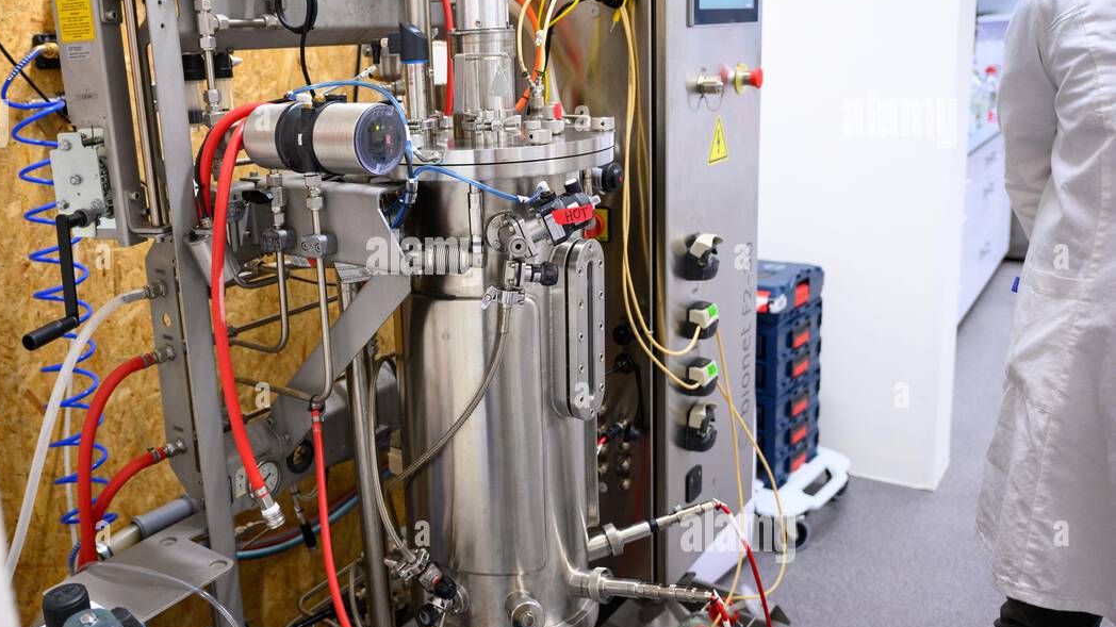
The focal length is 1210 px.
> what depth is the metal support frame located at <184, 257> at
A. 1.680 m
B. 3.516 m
A
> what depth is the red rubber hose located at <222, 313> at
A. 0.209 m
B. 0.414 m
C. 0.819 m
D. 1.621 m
D
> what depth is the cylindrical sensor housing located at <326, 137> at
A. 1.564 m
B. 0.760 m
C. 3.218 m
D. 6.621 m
A
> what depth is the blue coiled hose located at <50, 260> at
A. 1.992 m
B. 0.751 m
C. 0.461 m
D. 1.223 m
A
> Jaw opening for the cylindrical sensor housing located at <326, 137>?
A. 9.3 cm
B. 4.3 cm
A
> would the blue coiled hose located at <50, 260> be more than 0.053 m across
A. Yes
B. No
A
